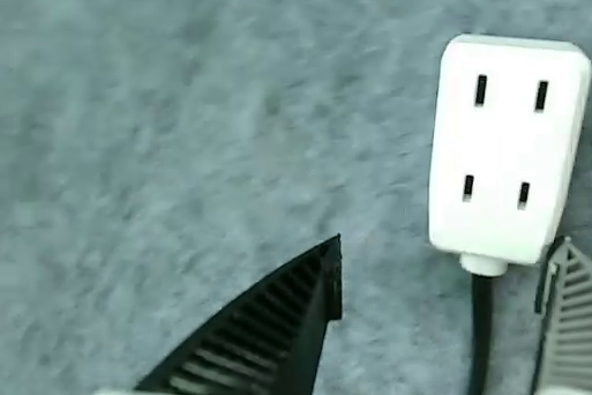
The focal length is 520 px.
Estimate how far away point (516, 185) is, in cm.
12.3
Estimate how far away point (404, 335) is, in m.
0.152
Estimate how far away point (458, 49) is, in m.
0.116
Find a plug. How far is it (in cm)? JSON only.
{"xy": [511, 101], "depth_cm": 11.7}
